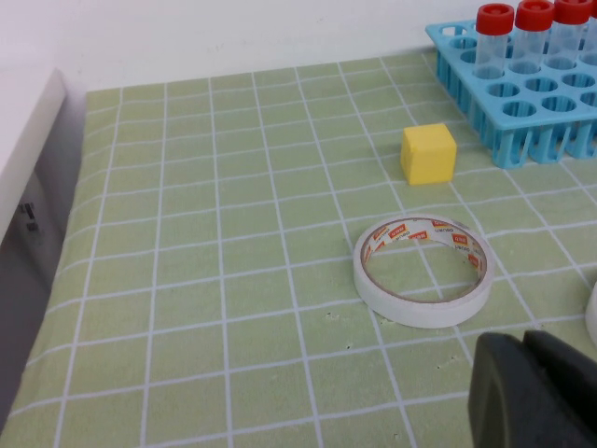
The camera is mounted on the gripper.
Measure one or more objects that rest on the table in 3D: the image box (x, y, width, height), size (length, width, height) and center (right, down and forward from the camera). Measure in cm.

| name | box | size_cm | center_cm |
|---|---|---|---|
| white tape roll | [354, 215, 140, 114] | [9.4, 9.1, 1.9] | [8.6, 3.2, 39.5] |

